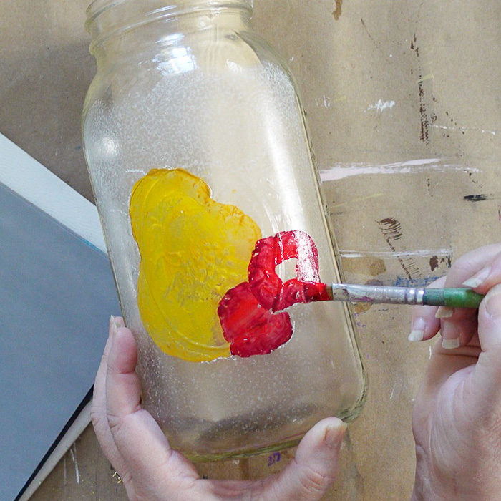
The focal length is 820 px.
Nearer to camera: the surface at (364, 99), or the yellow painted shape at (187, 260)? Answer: yellow painted shape at (187, 260)
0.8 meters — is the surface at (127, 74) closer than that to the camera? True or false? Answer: true
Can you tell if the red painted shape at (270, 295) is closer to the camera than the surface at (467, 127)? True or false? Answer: true
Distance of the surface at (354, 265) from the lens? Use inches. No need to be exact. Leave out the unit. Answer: 18
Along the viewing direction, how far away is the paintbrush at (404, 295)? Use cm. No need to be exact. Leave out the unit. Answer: 33
